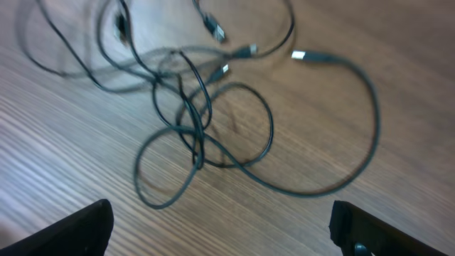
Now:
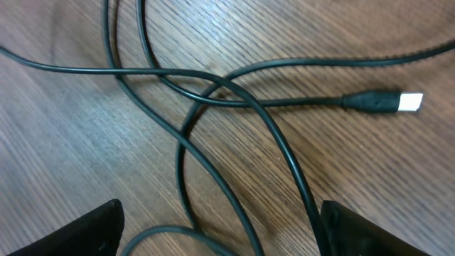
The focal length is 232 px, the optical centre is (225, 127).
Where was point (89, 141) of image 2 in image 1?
[116, 127]
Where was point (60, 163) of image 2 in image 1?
[96, 146]
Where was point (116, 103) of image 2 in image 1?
[132, 102]
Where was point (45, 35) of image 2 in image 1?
[76, 73]
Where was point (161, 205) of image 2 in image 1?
[167, 149]
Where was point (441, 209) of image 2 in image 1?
[283, 112]
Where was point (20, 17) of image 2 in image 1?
[55, 65]
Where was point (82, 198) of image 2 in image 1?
[116, 163]
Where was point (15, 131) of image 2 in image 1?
[56, 136]
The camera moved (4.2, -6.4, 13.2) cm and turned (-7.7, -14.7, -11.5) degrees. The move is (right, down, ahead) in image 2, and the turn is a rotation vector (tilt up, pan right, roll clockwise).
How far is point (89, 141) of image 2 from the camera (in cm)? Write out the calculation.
Match in image 1: (116, 127)
Lens distortion: small
Corrected for the turn = (116, 127) rotated by (7.7, 14.7, 11.5) degrees = (186, 82)
Disparity in x = 186 − 89 = 97 px
Pixels from centre = 186 − 225 = -39 px
Depth = (focal length × move right − pixels from centre × move ahead) / disparity = (232 × 4.2 − (-39) × 13.2) / 97 = (974.4 − (-514.8)) / 97 = 1489.2 / 97 = 15.4 cm
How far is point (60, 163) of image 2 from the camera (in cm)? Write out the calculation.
Match in image 1: (96, 146)
Lens distortion: small
Corrected for the turn = (96, 146) rotated by (7.7, 14.7, 11.5) degrees = (167, 96)
Disparity in x = 167 − 60 = 107 px
Pixels from centre = 167 − 225 = -58 px
Depth = (focal length × move right − pixels from centre × move ahead) / disparity = (232 × 4.2 − (-58) × 13.2) / 107 = (974.4 − (-765.6)) / 107 = 1740 / 107 = 16.3 cm
